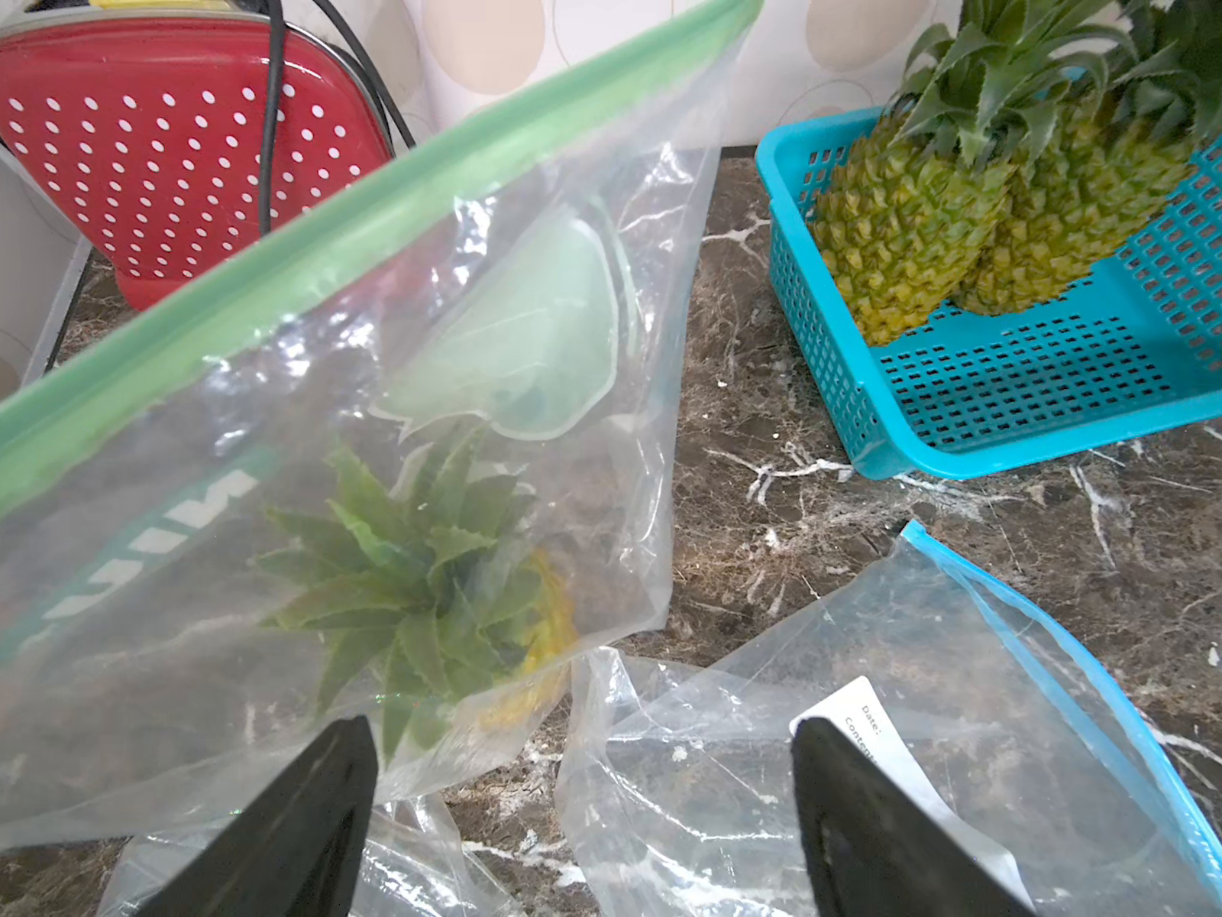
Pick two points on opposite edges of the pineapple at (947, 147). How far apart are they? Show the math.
Real size ≈ 8.1 cm
Edges: (885, 110), (1008, 184)
Apparent size = √((1008 − 885)² + (184 − 110)²) = 144 px
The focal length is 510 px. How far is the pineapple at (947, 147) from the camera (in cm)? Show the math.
Depth = focal length × real size / apparent size = 510 × 8.1 / 144 = 28.7 cm
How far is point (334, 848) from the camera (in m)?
0.083
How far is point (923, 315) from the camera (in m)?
0.377
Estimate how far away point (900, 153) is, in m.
0.305
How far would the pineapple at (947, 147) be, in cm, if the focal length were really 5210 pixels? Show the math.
Depth = focal length × real size / apparent size = 5210 × 8.1 / 144 = 293.1 cm
